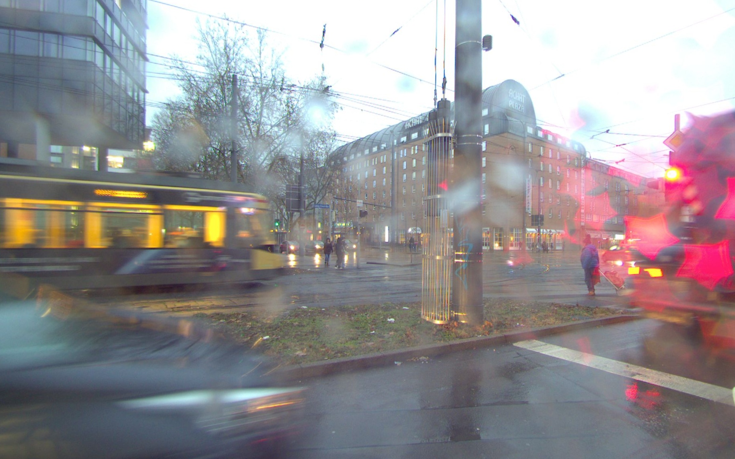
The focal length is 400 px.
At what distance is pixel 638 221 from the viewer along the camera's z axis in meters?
6.51

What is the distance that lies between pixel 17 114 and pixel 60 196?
27.8 meters

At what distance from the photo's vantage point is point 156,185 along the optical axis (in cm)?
1123

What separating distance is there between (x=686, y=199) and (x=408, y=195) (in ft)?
14.5

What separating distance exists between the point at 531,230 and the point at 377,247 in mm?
58748

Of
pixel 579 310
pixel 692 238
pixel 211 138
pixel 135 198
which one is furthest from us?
pixel 211 138

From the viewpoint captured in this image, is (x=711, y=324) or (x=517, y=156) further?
(x=517, y=156)

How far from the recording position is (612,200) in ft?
21.8

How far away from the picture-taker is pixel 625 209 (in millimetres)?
6488

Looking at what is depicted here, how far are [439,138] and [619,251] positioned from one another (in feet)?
10.9

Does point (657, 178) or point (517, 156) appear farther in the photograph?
point (517, 156)

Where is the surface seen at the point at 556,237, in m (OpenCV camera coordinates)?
(38.01, 1.53, 79.15)

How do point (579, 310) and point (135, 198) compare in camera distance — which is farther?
point (135, 198)

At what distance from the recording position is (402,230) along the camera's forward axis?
20.8 ft

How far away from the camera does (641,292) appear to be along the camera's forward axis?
19.5ft

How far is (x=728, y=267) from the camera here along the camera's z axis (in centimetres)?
515

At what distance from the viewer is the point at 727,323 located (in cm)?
505

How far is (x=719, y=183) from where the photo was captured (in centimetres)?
584

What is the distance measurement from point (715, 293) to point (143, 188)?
1239 cm

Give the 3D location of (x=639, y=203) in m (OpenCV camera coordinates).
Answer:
(4.50, -0.41, 6.54)

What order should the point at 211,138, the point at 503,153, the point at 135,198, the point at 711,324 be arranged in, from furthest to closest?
the point at 503,153 → the point at 211,138 → the point at 135,198 → the point at 711,324

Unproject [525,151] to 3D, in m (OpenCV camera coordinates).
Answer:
(28.27, -13.38, 70.68)

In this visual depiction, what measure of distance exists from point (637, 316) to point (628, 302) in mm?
232
